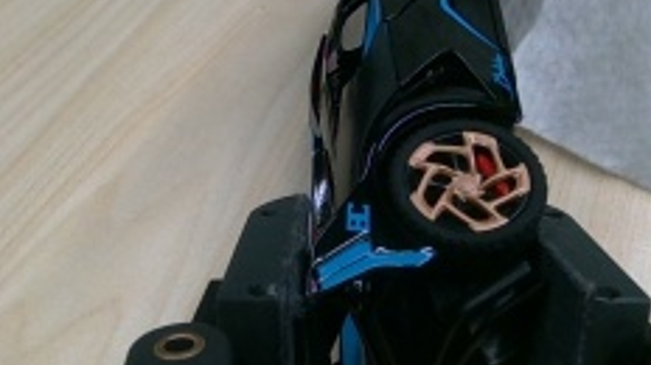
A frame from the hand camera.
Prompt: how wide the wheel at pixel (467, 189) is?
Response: 19 mm

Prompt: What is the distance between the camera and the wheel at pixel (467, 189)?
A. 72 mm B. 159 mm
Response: A.

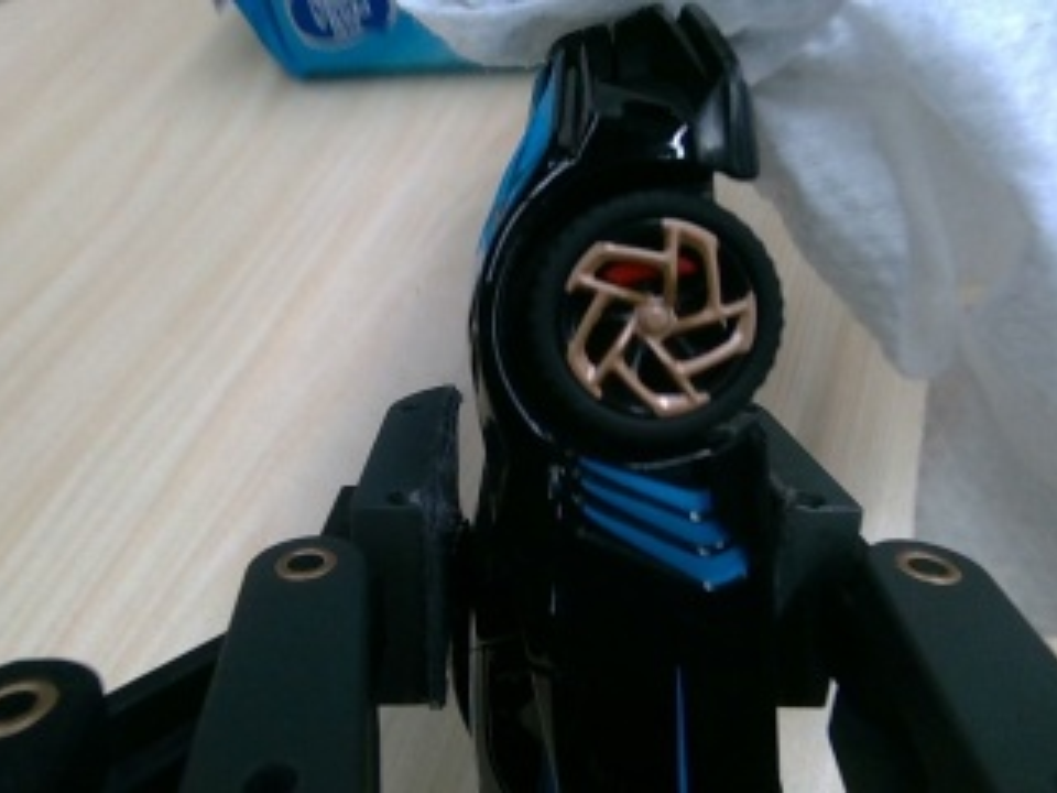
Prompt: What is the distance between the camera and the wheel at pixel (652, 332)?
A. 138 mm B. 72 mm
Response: B.

